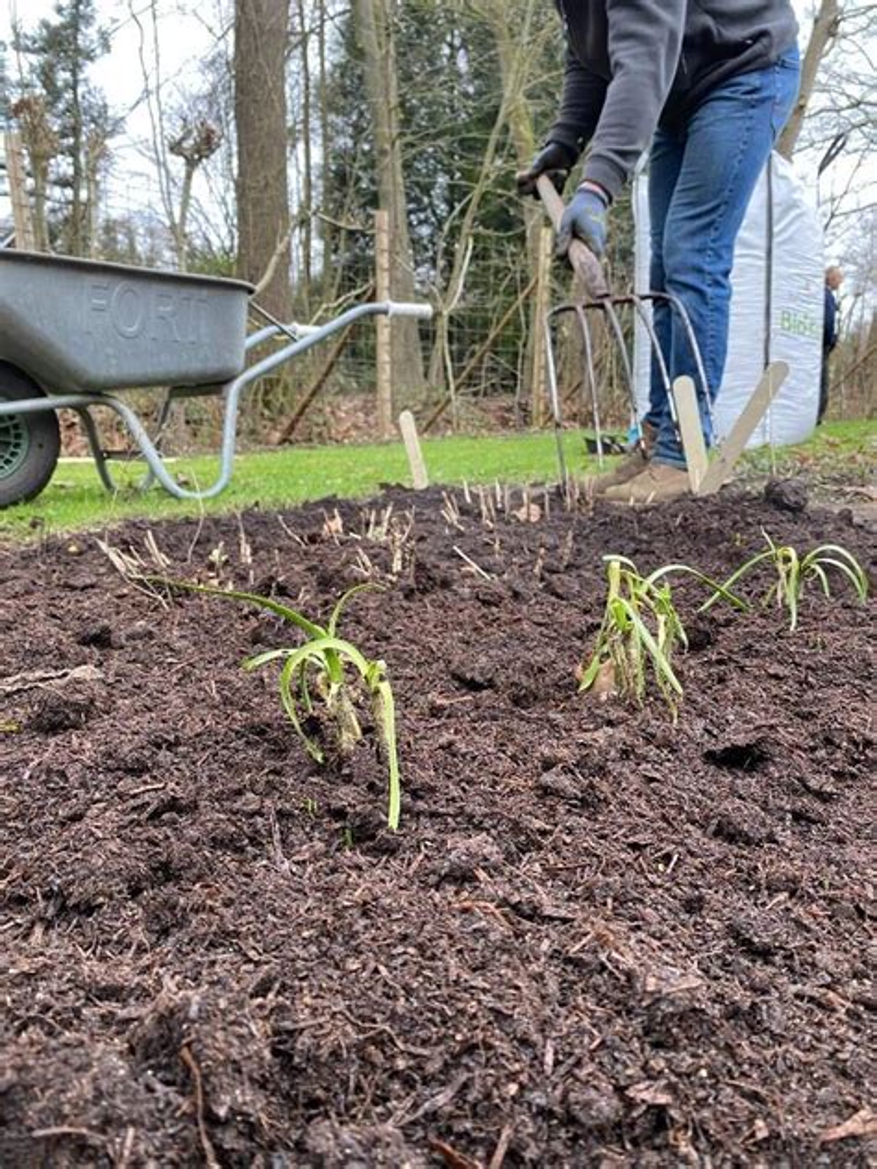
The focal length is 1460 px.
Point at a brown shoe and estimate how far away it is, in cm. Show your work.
Location: (652, 485)
Edges: (605, 496), (687, 478)
Size in pixels = sqrt((687 - 605)^2 + (496 - 478)^2) = 84 px
Actual size: about 19.3 cm
Depth = focal length * actual size / size in pixels = 1460 * 19.3 / 84 = 335.5 cm
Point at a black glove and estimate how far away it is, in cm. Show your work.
Location: (585, 221)
Edges: (563, 256), (594, 187)
Size in pixels = sqrt((594 - 563)^2 + (256 - 187)^2) = 76 px
Actual size: about 16.9 cm
Depth = focal length * actual size / size in pixels = 1460 * 16.9 / 76 = 324.7 cm
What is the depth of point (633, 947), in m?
1.73
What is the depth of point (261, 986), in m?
1.69
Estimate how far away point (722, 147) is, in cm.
333.5
